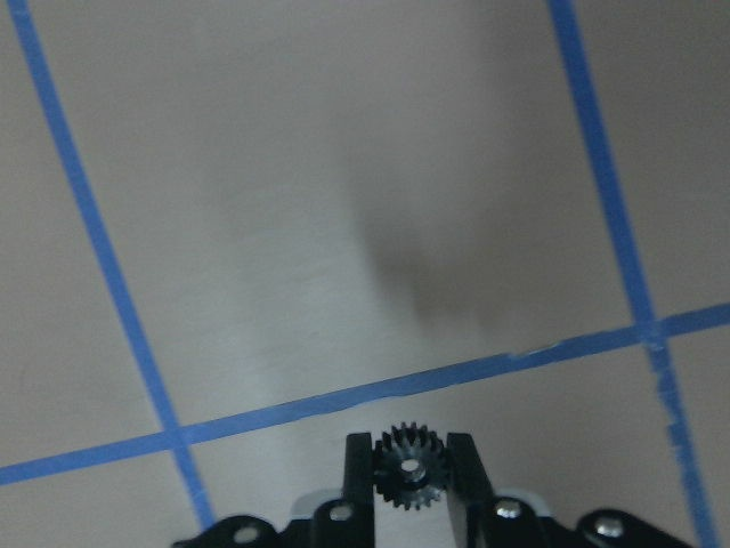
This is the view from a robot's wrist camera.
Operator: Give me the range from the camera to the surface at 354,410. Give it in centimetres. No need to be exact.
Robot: 26
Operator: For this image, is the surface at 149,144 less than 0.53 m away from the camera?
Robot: yes
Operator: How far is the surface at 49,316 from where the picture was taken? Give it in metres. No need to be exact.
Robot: 0.26
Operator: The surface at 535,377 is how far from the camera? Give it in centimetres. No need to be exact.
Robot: 24
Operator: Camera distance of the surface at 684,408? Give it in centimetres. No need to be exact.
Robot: 24
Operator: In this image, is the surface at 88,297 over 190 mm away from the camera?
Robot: yes
